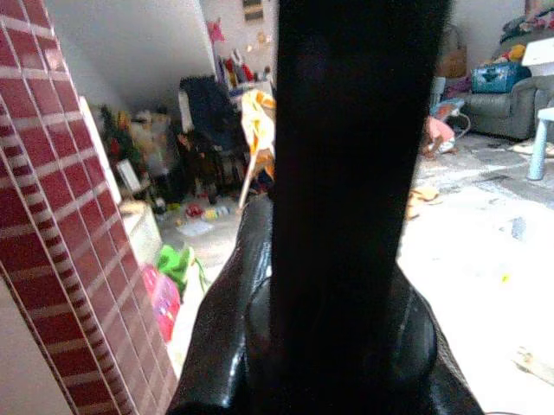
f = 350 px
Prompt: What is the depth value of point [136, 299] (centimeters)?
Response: Approx. 57.2 centimeters

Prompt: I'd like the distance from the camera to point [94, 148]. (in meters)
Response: Approx. 0.532 meters

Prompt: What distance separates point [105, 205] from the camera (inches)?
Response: Approx. 20.9 inches

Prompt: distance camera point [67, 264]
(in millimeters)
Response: Approx. 411 millimeters

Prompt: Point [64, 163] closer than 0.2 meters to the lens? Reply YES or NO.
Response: NO

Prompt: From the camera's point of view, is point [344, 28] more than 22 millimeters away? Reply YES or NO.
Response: YES

